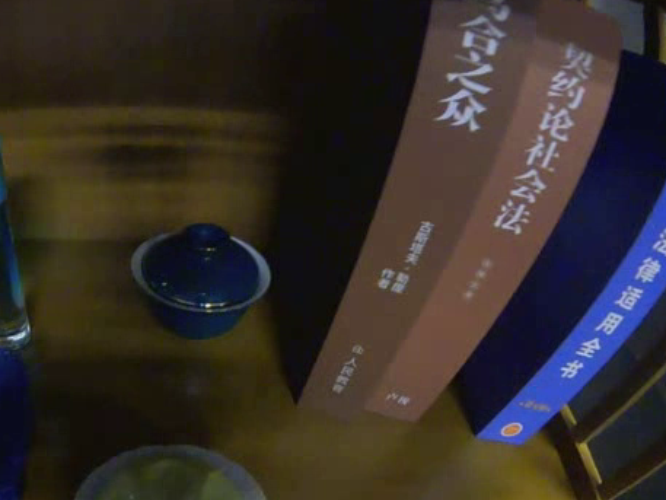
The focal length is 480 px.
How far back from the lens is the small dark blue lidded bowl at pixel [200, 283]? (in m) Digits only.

0.238

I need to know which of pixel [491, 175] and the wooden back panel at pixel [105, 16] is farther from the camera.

wooden back panel at pixel [105, 16]

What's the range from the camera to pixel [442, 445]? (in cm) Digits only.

25.0

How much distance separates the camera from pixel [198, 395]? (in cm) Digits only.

23.1

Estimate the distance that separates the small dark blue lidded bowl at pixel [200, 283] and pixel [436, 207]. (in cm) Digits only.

12.8

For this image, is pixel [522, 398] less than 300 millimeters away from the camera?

Yes.

